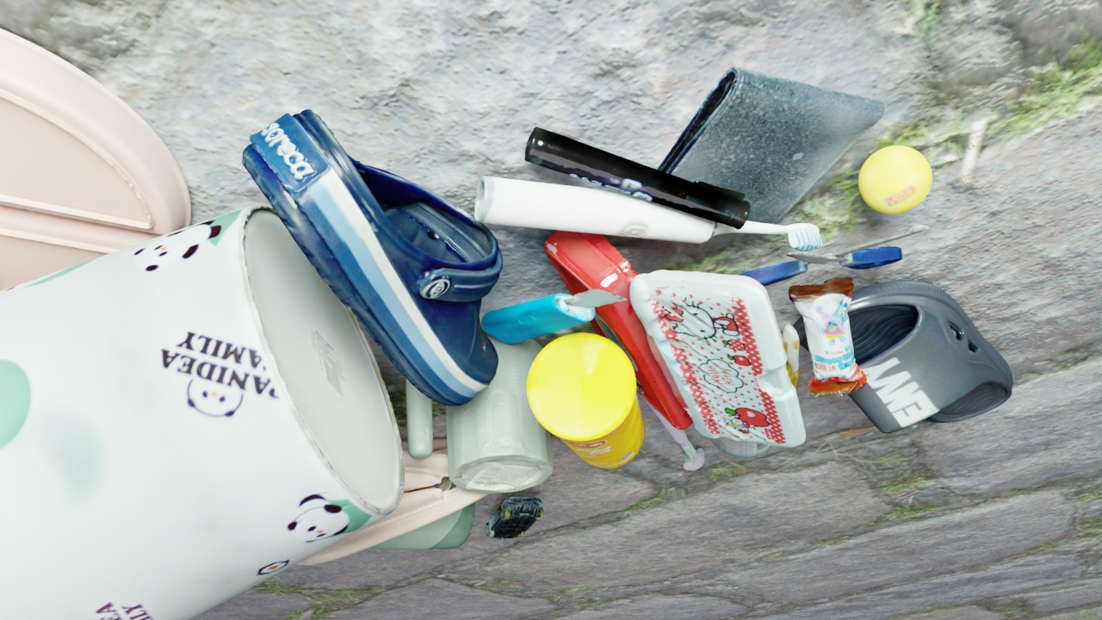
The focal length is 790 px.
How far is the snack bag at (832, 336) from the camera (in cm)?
58.5
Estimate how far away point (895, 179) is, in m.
0.451
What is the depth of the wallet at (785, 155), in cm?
46.5
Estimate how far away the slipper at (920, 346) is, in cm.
65.6
